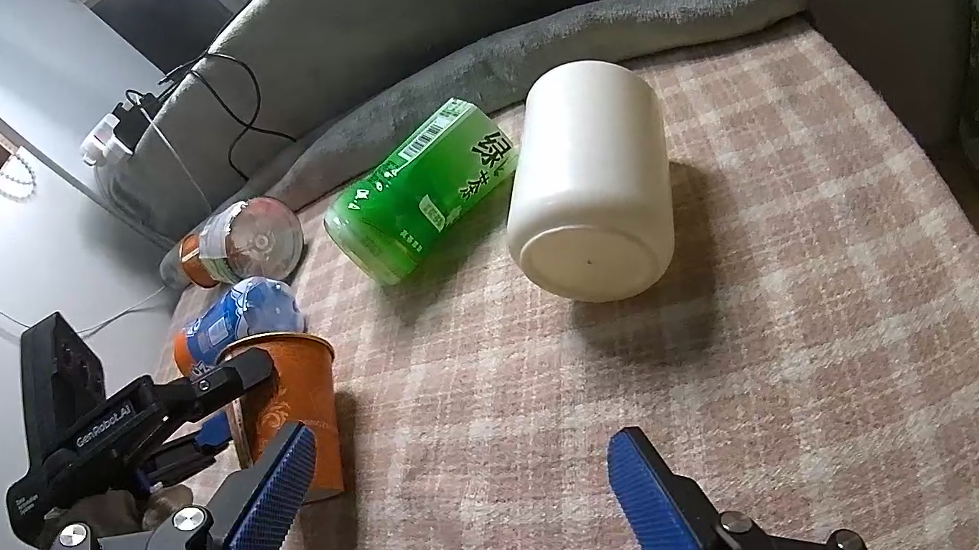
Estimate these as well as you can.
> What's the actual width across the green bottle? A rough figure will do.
58 mm
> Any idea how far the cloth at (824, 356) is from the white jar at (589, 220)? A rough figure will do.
109 mm
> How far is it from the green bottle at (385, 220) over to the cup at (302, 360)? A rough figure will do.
90 mm
